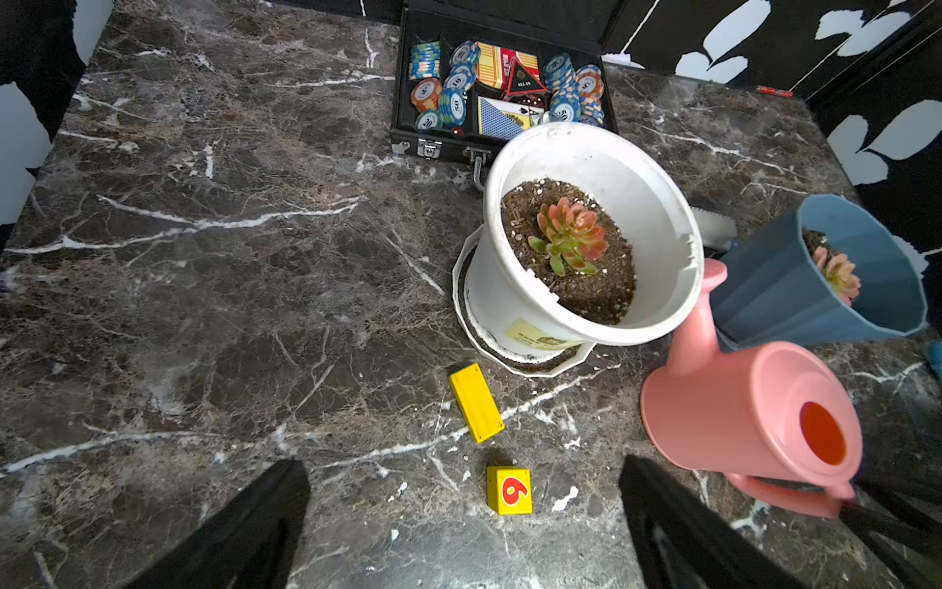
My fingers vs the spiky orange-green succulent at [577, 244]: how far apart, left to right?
Right by 0.089 m.
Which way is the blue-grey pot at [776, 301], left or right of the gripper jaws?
Right.
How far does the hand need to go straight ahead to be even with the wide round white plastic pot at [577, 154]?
0.231 m.
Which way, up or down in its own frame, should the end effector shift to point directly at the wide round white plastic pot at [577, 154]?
Up.
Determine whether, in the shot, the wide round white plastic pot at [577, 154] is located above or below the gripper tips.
Above.
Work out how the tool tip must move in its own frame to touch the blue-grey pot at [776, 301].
Right by 0.303 m, down by 0.068 m, forward by 0.214 m.
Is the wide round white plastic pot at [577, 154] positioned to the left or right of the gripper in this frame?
Right.
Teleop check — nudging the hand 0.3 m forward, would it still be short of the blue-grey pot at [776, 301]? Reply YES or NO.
NO.
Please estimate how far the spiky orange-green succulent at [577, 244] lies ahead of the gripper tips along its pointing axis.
0.180 m.
